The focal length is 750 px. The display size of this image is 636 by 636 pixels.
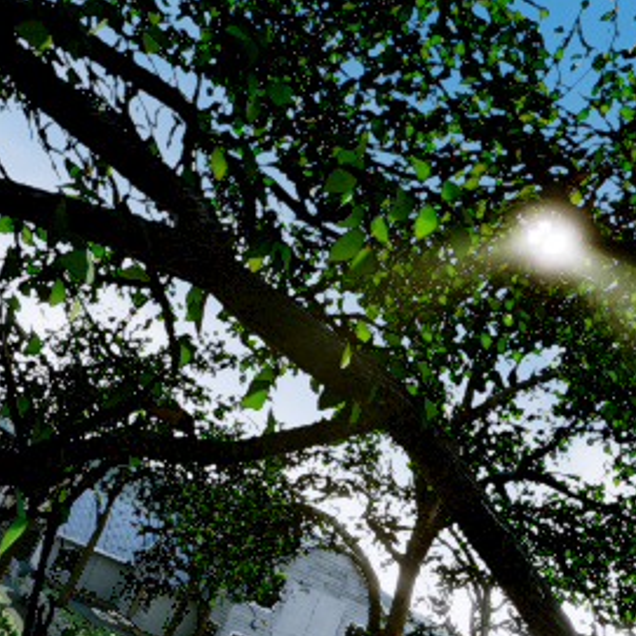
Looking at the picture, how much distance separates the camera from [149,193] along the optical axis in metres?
3.60

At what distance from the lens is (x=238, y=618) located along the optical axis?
137ft

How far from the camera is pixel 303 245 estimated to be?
33.0 ft

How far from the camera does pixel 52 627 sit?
32.6 m

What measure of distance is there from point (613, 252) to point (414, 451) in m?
4.09

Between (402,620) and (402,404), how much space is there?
56.9 feet

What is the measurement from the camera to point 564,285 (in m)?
16.6

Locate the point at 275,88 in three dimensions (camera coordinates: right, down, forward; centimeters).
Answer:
(-18, -105, 356)

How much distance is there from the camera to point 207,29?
8877mm

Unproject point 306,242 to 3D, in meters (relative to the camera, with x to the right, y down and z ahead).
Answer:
(-0.12, -0.95, 10.01)

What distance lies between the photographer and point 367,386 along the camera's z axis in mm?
3684

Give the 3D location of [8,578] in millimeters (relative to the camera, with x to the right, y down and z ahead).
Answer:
(-18636, 15974, 45588)

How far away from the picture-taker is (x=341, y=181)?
304 centimetres

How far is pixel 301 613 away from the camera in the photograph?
43.4m
